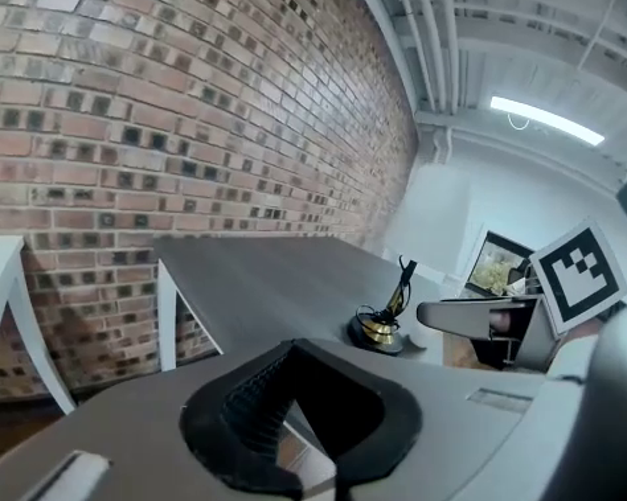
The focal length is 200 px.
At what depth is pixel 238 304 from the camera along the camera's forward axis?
39.7 cm

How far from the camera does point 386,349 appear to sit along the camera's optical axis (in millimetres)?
385

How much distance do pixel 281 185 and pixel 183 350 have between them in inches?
35.84

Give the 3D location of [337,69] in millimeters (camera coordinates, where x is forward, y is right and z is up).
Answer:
(816, 159, 942)

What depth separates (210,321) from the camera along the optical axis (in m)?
0.32

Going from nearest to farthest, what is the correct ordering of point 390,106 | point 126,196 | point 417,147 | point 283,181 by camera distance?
point 126,196, point 283,181, point 390,106, point 417,147

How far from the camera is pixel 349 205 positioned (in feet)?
5.01

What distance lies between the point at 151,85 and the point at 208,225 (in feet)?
1.58

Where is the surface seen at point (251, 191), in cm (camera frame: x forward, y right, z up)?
(74.7, -24.3, 23.8)

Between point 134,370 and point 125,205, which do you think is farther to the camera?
point 134,370

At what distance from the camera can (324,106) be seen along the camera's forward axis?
0.86 metres

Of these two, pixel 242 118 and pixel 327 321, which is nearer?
pixel 327 321

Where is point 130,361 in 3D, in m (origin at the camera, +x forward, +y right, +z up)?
(0.562, -0.723, -0.479)

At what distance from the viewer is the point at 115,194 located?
14.45 inches

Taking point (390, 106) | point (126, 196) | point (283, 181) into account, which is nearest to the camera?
point (126, 196)

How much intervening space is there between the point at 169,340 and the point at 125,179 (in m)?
0.60

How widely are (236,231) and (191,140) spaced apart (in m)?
0.39

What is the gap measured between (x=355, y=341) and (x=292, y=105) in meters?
0.88

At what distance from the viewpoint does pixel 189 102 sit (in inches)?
16.39

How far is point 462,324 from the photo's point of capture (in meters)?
0.16

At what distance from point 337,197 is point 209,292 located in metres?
1.11

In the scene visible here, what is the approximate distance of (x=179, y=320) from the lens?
701mm

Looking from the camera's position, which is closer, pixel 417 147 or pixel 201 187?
pixel 201 187
